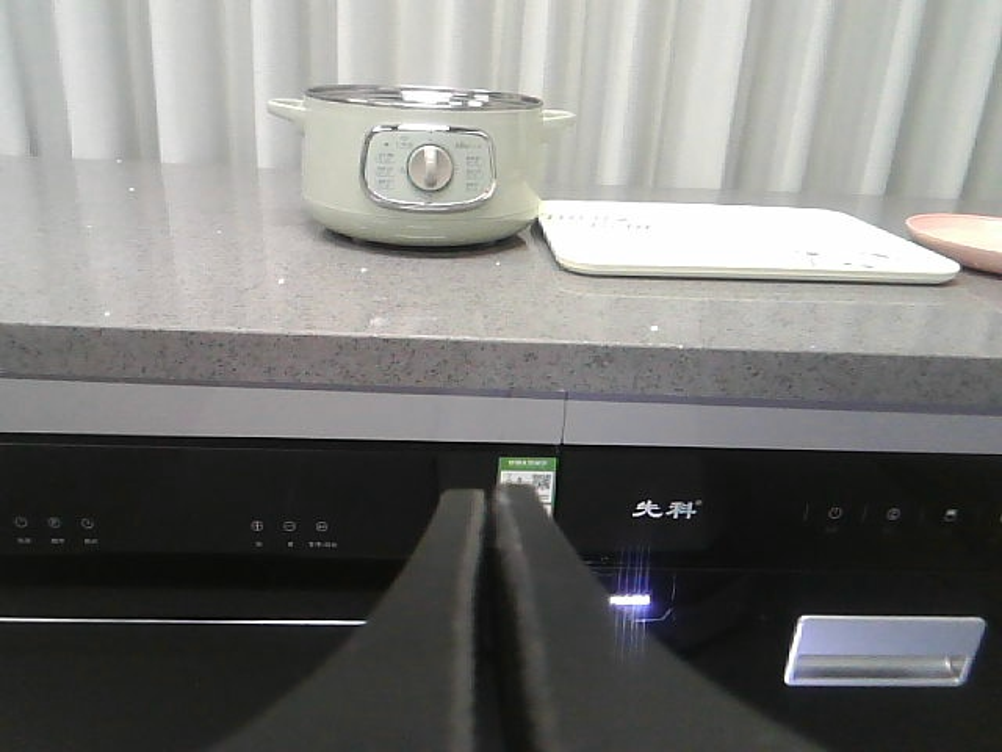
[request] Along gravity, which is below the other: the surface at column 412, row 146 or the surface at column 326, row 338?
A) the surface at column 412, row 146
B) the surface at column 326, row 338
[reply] B)
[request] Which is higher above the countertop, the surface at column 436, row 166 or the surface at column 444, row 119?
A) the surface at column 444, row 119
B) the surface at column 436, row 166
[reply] A)
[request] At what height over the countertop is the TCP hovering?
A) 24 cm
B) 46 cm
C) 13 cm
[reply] C)
